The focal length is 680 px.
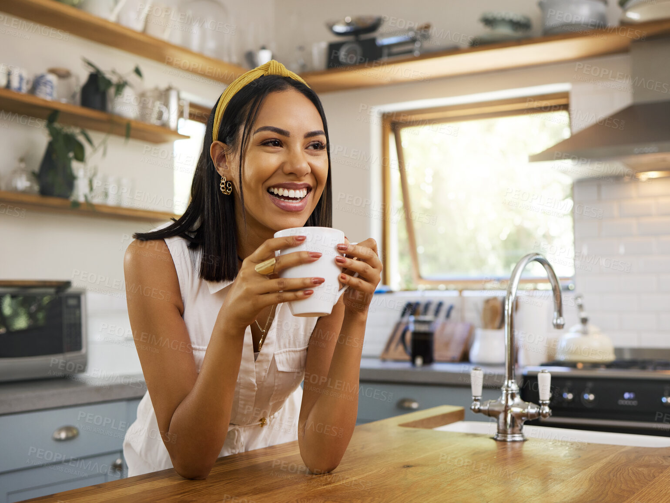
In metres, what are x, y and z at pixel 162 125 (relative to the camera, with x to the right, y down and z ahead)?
(-0.85, -0.62, 3.38)

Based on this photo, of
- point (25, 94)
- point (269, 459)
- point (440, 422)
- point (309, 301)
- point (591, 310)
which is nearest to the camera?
point (309, 301)

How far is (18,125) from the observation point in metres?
2.95

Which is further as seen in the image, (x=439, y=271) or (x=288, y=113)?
(x=439, y=271)

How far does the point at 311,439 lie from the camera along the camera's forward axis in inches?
44.1

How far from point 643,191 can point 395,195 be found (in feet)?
4.71

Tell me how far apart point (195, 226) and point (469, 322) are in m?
2.48

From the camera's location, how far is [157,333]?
46.5 inches

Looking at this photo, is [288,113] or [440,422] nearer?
[288,113]

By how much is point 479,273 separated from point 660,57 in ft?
4.85

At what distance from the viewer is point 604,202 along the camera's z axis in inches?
136

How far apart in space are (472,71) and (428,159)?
62 centimetres

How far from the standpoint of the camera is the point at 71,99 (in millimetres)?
3121

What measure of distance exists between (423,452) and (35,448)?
1.48 meters

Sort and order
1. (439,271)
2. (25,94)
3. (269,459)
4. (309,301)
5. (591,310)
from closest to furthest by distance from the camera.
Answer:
1. (309,301)
2. (269,459)
3. (25,94)
4. (591,310)
5. (439,271)

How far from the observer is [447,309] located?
3739mm

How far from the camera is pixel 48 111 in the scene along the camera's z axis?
2.93 meters

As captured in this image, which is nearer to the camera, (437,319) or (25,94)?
(25,94)

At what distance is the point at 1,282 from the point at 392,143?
2.51 m

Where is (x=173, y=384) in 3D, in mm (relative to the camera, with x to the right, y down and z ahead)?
(-271, 224, 1149)

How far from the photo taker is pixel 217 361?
1.07 m

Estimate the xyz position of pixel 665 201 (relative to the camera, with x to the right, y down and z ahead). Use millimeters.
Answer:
(1617, -242, 3330)

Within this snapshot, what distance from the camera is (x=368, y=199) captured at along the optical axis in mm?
4081
